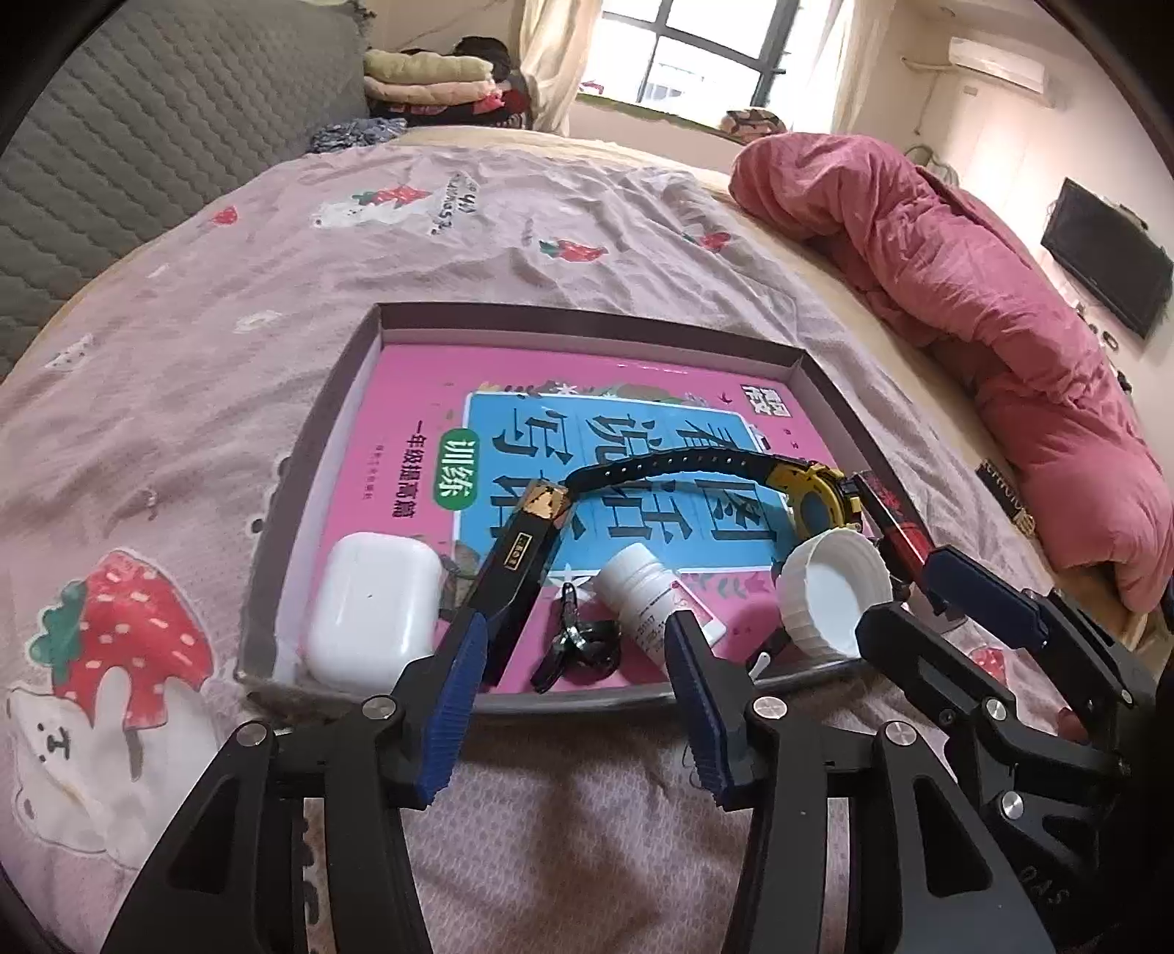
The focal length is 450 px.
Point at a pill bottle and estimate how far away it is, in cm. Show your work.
Position in the image: (642, 591)
Edge pixels: (627, 636), (682, 582)
Size in the image = √((682 - 627)² + (636 - 582)²) = 77 px
Real size ≈ 2.6 cm
Distance from the camera = focal length · real size / size in the image = 450 · 2.6 / 77 = 15.2 cm
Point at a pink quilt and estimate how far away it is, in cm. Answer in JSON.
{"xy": [931, 260], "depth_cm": 46.2}
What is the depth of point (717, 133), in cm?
204.1
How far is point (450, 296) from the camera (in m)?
0.32
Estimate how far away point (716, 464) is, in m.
0.21
